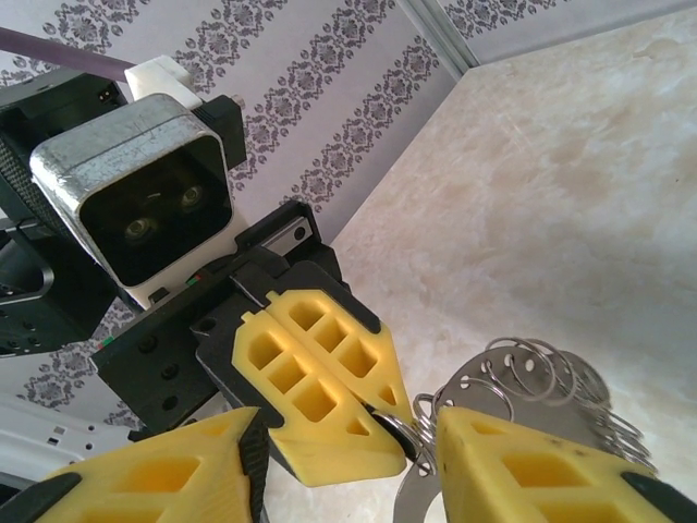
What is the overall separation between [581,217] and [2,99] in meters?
0.42

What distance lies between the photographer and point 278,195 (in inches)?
29.58

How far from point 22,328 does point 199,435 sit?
20.5 centimetres

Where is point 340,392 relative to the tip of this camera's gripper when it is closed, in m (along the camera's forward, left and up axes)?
(0.035, 0.003, -0.003)

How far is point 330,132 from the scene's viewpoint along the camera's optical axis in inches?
30.01

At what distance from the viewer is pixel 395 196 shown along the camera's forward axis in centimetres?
68.5

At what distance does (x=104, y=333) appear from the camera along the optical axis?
0.69 m

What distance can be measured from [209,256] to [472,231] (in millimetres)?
380

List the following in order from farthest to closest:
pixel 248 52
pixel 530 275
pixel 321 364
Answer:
1. pixel 248 52
2. pixel 530 275
3. pixel 321 364

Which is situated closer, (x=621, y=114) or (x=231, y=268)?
(x=231, y=268)

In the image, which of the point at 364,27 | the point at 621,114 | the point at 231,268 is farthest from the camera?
the point at 364,27

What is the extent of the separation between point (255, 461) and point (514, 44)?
0.80m

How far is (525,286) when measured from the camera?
391 millimetres

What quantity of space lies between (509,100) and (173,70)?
1.916 ft

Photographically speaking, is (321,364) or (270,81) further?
(270,81)

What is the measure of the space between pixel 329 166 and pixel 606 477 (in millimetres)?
747

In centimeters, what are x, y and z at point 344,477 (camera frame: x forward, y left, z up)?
(13.1, 0.1, -6.5)

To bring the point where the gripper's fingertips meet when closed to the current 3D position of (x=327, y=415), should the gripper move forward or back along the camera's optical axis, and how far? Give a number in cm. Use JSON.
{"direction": "forward", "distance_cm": 3.1}

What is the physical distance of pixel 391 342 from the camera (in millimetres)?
141

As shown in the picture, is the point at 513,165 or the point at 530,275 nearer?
the point at 530,275

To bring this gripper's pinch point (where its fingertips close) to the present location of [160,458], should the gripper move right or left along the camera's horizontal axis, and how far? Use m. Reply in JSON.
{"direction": "left", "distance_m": 0.032}

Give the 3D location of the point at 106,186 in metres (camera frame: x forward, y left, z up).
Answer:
(0.102, 0.058, 0.019)

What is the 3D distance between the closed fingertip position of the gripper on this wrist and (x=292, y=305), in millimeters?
60

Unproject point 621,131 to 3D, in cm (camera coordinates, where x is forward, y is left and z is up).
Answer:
(41.8, -26.9, 13.3)

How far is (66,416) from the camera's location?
0.40 meters

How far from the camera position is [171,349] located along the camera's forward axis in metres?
0.15

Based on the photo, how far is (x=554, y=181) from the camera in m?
0.44
